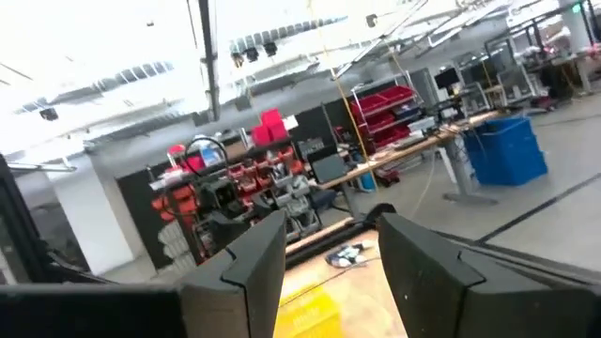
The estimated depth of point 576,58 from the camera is 4.62 meters.
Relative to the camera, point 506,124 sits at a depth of 2.84 meters.
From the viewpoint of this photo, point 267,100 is 4.81 meters away.
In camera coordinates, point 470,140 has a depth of 3.00 meters.
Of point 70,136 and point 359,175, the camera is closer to point 359,175.
